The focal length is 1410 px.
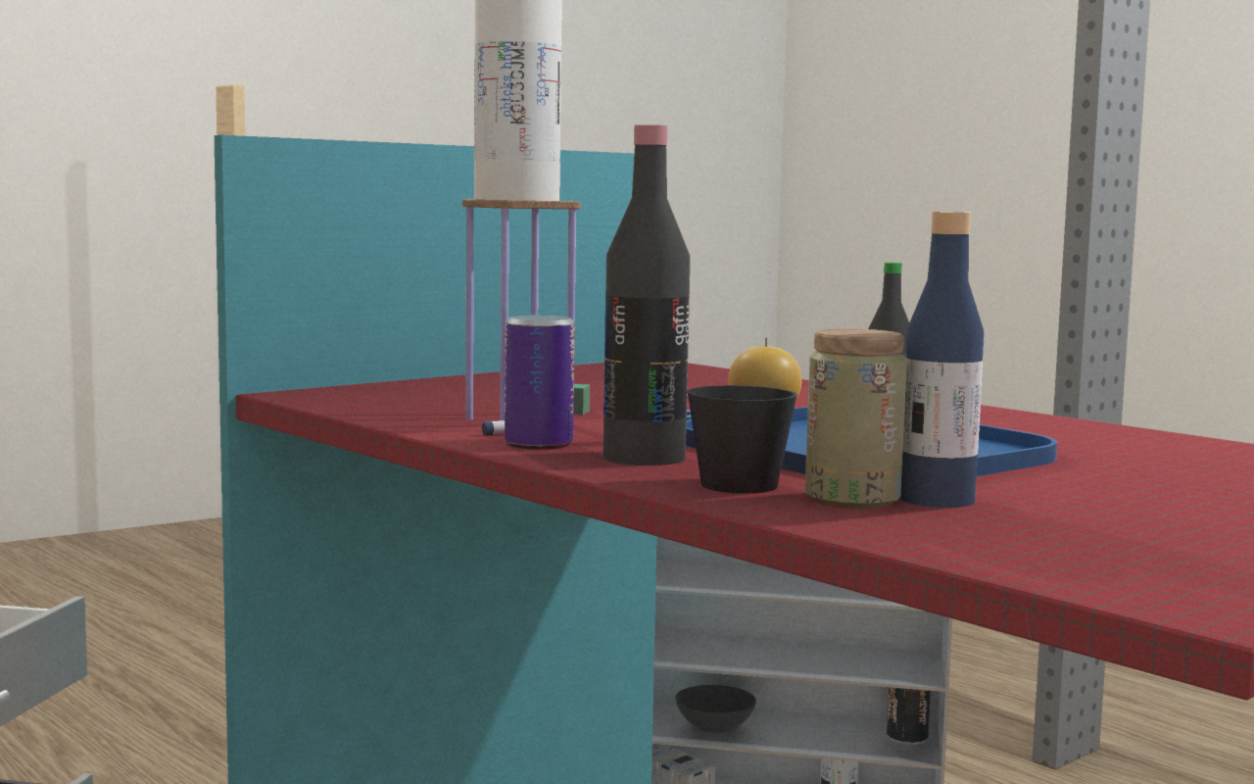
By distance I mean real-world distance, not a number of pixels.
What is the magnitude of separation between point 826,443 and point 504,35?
561 mm

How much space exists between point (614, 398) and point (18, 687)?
87.6cm

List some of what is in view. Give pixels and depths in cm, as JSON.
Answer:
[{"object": "jar", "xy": [855, 418], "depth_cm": 108.8}, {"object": "can", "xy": [539, 381], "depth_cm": 132.0}]

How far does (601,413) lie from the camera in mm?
1562

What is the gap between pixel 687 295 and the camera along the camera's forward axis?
126.7 centimetres

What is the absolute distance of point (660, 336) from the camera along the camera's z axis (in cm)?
124.9

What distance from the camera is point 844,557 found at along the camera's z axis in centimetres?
98.3

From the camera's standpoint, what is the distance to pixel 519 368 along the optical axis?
1.323 meters

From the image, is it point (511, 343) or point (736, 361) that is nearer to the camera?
point (511, 343)

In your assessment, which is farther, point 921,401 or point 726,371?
point 726,371

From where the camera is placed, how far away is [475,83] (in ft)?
4.677

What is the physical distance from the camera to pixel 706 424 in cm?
114.8

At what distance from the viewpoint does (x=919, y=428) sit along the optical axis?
111.4cm

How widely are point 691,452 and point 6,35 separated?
142.75 inches

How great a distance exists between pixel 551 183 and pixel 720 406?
400mm

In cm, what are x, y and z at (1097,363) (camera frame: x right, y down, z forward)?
(90.0, -5.5, 270.1)

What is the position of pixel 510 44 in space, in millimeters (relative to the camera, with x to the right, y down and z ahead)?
(-114, -342, 1392)

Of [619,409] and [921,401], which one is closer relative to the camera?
[921,401]
